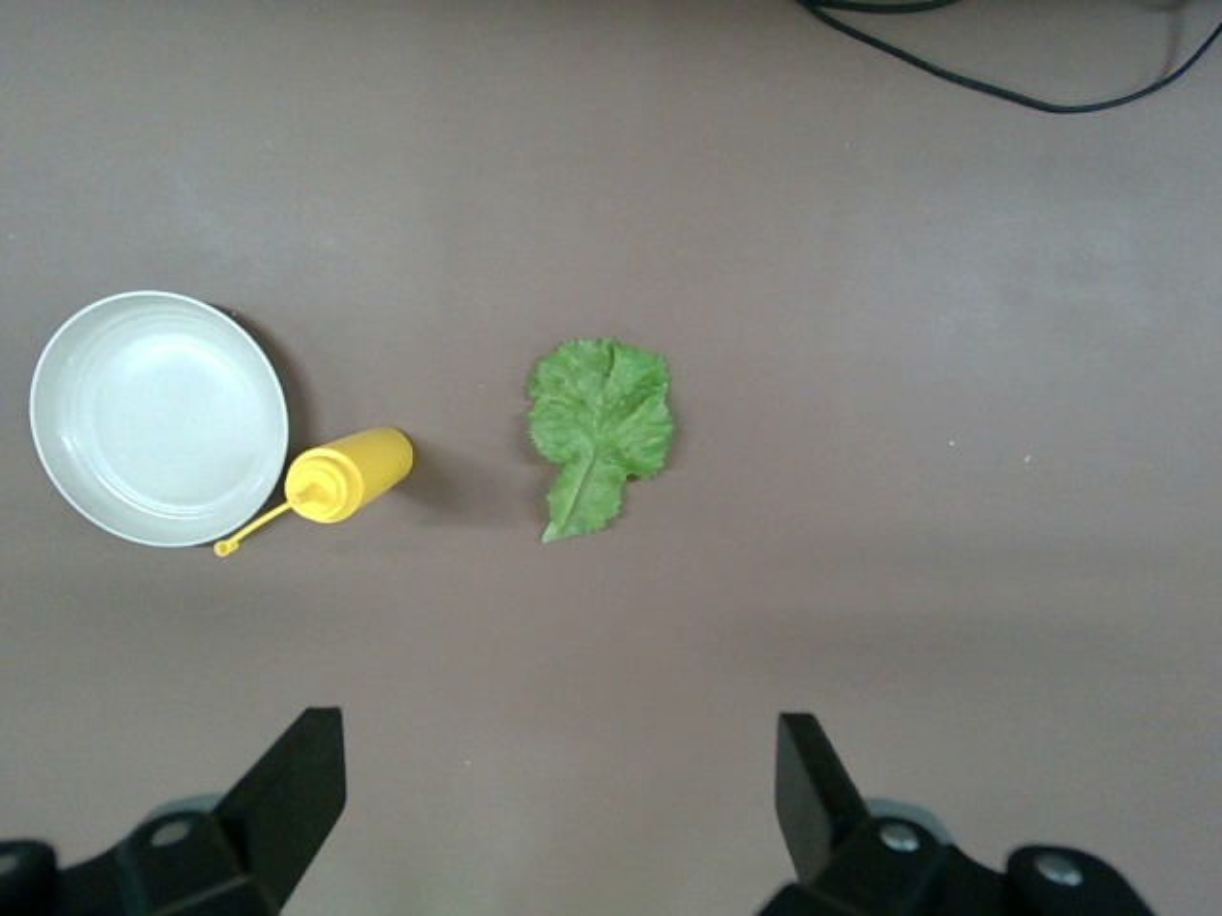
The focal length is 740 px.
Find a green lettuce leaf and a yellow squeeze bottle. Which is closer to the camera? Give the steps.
Green lettuce leaf: at (600, 418), depth: about 57.1 cm
Yellow squeeze bottle: at (340, 476), depth: about 44.7 cm
Comparison: 44.7 < 57.1
Answer: yellow squeeze bottle
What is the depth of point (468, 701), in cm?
62.7
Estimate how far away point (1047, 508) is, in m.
0.604
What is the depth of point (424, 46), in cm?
54.9
